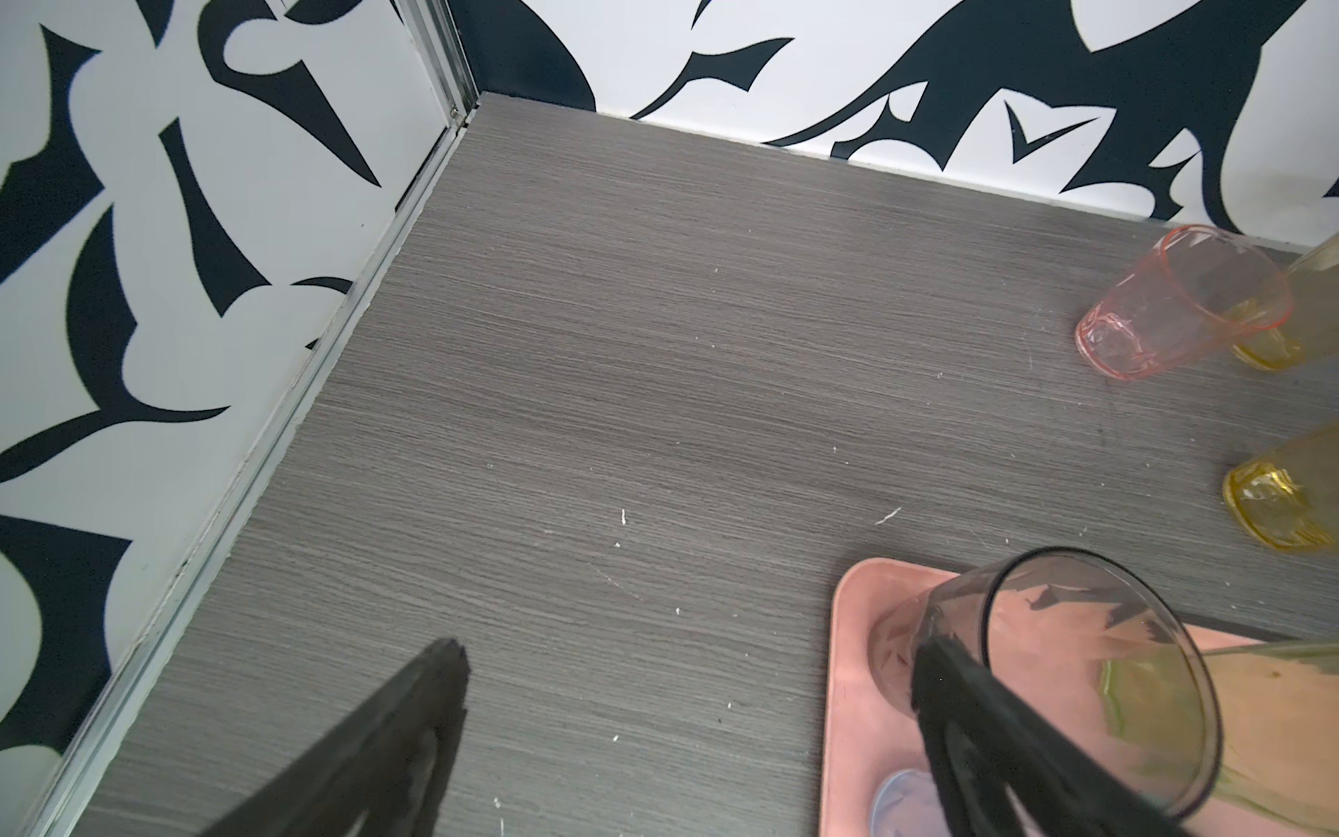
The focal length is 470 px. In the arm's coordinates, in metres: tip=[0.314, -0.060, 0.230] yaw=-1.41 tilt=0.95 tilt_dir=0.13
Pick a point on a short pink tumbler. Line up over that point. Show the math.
Short pink tumbler: pixel (1188, 309)
Where the gripper would land: (662, 666)
Gap right in the picture ≈ 0.347 m
Gap up in the picture ≈ 0.195 m
Picture right, in the arm's axes = (cos(yaw), sin(yaw)) = (cos(-1.41), sin(-1.41)) = (0.160, -0.987)
Picture up, in the arm's axes = (-sin(yaw), cos(yaw)) = (0.987, 0.160)
Move = gap right * picture right + gap up * picture up = 0.347 * (0.160, -0.987) + 0.195 * (0.987, 0.160) = (0.248, -0.311) m
New position = tip + move = (0.314, -0.060) + (0.248, -0.311) = (0.562, -0.371) m
Length of the move = sqrt(0.248^2 + (-0.311)^2) = 0.398 m
Lined up already (within 0.02 m)? 0.398 >= 0.02, so no
